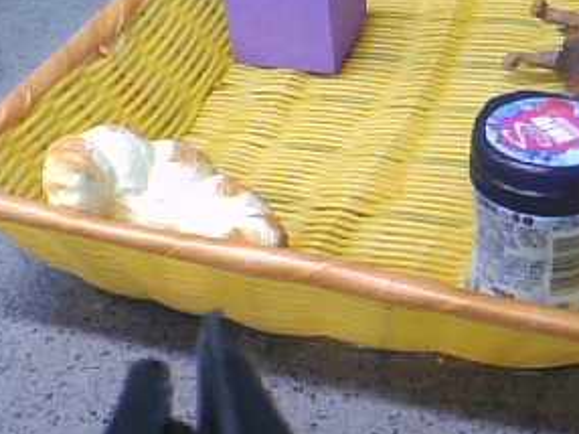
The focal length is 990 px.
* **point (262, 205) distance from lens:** 37.7 centimeters
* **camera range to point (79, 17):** 63.6 centimeters
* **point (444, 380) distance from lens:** 37.1 centimeters
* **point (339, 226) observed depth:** 43.2 centimeters
